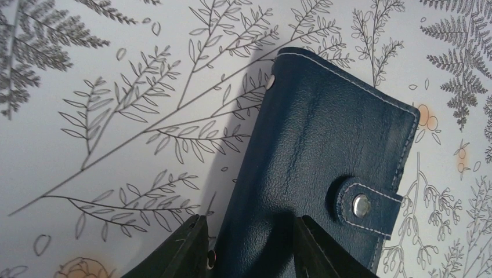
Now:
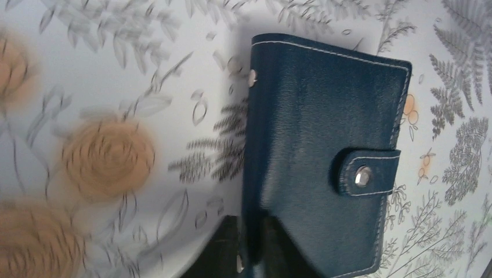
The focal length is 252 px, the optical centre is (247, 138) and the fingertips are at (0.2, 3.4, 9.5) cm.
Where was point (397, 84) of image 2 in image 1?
[405, 126]
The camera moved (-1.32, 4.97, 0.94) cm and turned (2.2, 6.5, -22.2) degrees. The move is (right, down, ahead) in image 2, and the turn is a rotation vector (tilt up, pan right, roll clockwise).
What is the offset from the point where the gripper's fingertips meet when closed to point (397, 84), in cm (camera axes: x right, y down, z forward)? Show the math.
In image 1: (405, 126)
Lens distortion: small
With the camera's turn undone = (405, 126) rotated by (-2.2, -6.5, 22.2) degrees = (360, 188)
Shift in y = 188 - 84 = 104 px
Pixels from centre = 188 - 138 = 50 px
Depth = (focal length × move down - pixels from centre × move ahead) / shift = (252 × 4.97 - 50 × 0.94) / 104 = (1252.44 - 47) / 104 = 1205.44 / 104 = 11.6 cm
Right of the camera ≈ 7.1 cm
Down from the camera ≈ -2.5 cm
From the fingertips = (right, down, depth) - fingertips = (7.1, -2.5, 11.6) - (0.2, 3.4, 9.5) = (6.9, -5.9, 2.1) cm
Would closing now pinch that exact spot? no
